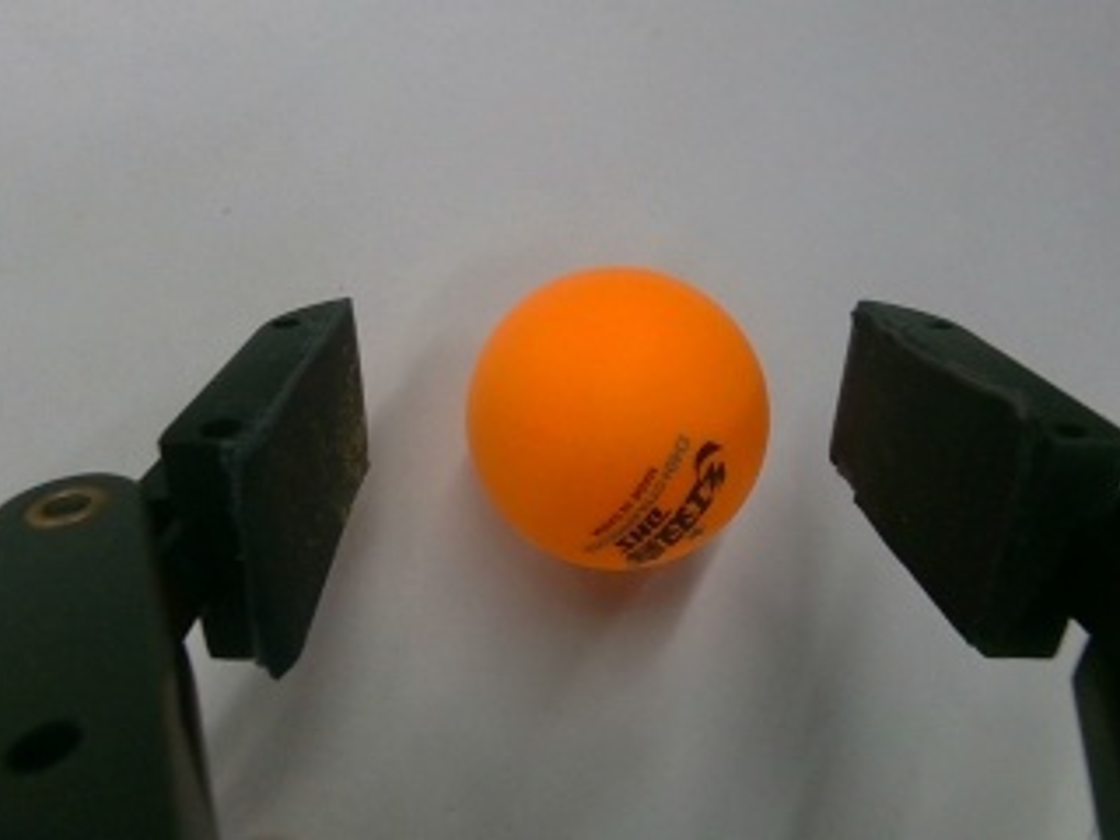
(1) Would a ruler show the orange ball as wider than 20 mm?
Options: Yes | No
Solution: Yes
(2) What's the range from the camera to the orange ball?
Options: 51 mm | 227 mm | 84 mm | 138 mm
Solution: 84 mm
